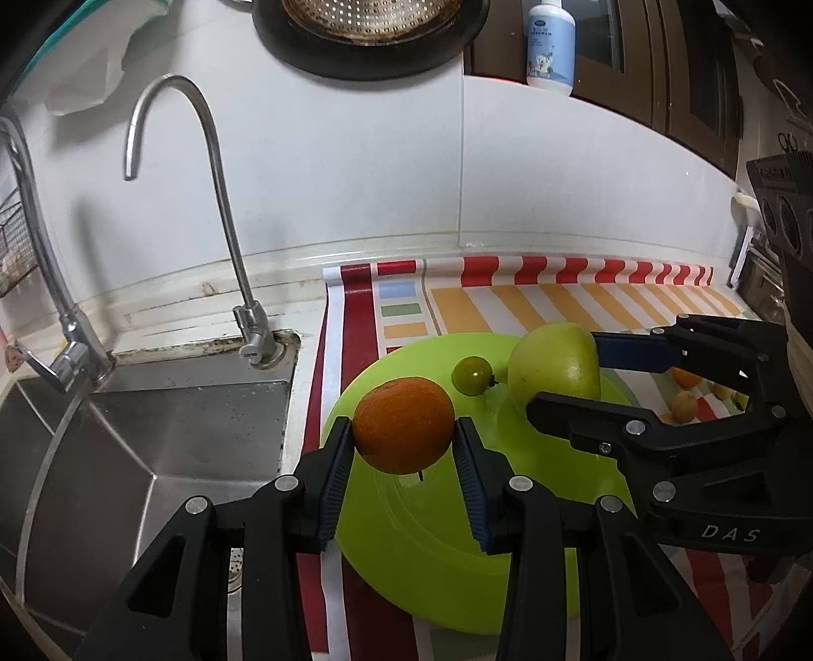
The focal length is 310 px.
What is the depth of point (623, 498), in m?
0.139
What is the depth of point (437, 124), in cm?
25.9
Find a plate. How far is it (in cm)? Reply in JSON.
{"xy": [432, 560], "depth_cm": 12.7}
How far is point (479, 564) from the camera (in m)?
0.125
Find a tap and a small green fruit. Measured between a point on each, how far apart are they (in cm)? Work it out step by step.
Tap: pixel (233, 244), depth ≈ 22.0 cm
Small green fruit: pixel (473, 375), depth ≈ 21.3 cm
Offset across the image ≈ 21.5 cm
Depth offset = 22.0 − 21.3 = 0.7 cm
Total distance = √(offset across the image² + depth offset²) = √(21.5² + 0.7²) = 21.5 cm
